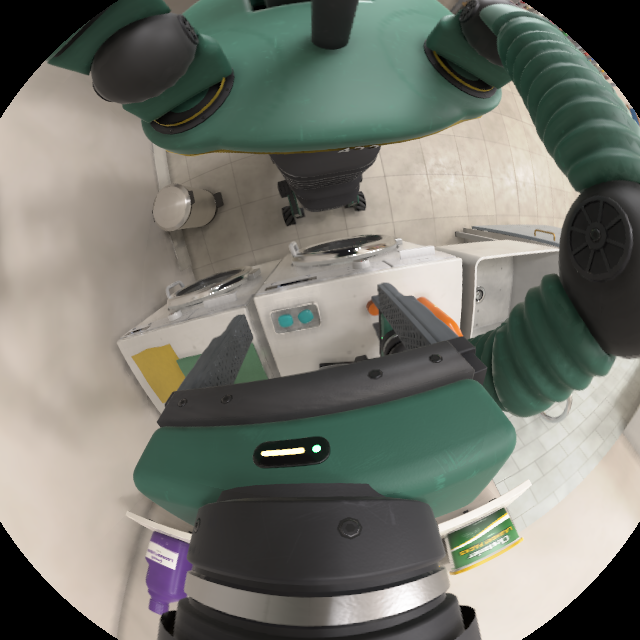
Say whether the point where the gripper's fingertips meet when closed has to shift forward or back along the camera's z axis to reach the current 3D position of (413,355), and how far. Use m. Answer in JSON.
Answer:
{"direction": "back", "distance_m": 0.115}

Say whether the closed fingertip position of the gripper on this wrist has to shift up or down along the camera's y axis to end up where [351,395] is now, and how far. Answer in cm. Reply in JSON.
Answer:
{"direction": "down", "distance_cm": 2.8}

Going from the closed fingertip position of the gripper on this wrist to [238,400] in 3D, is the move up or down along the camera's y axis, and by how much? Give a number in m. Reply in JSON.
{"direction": "down", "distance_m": 0.033}

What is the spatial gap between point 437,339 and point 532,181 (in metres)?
2.34

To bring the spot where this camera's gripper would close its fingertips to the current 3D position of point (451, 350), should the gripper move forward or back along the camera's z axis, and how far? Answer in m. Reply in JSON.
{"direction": "back", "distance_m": 0.118}

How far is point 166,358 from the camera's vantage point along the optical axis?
65.7cm

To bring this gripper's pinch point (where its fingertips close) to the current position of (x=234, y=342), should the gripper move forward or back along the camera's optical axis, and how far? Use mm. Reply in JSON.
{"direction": "back", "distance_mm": 33}

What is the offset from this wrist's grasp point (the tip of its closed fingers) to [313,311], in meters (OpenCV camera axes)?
(-0.011, -0.016, 0.416)

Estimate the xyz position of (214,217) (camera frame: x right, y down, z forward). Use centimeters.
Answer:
(-66.1, -64.2, 122.5)

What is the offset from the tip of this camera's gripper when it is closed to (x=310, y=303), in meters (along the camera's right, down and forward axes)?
(-0.018, -0.035, 0.391)

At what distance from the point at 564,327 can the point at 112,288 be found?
3.842ft

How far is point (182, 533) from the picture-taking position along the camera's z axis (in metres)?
0.31

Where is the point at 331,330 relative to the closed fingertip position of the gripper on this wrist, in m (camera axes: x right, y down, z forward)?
(0.038, 0.036, 0.444)

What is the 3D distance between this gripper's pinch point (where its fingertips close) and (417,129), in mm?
270

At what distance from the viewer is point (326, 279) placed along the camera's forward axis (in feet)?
1.95

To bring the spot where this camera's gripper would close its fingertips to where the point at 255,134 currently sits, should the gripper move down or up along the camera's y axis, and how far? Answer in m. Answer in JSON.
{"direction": "up", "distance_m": 0.212}

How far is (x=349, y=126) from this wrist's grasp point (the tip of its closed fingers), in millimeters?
224

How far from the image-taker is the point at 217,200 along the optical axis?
3.776ft

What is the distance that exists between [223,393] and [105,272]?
104.4 cm

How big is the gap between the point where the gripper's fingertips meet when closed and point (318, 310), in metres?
0.40
